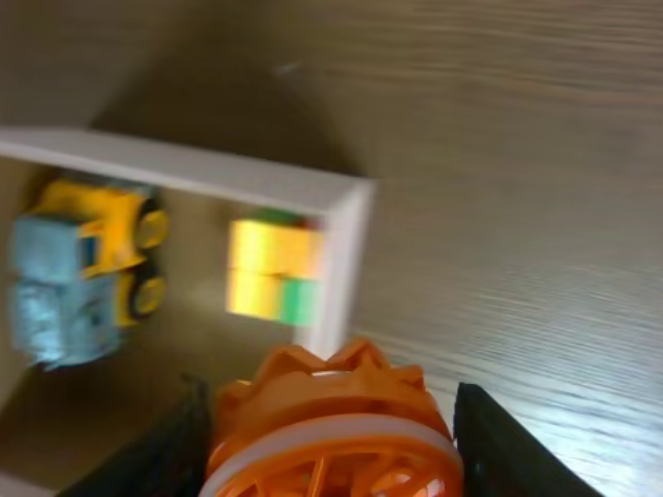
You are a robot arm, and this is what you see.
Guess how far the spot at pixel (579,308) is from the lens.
24.2 centimeters
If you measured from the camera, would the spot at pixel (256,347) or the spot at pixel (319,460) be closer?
the spot at pixel (319,460)
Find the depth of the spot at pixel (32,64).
27.6 centimeters
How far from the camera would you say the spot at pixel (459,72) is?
22.6 centimeters
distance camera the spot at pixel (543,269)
24.1 centimeters
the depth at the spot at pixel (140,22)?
25.5 centimeters
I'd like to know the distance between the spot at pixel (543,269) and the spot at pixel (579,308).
2.9 centimeters
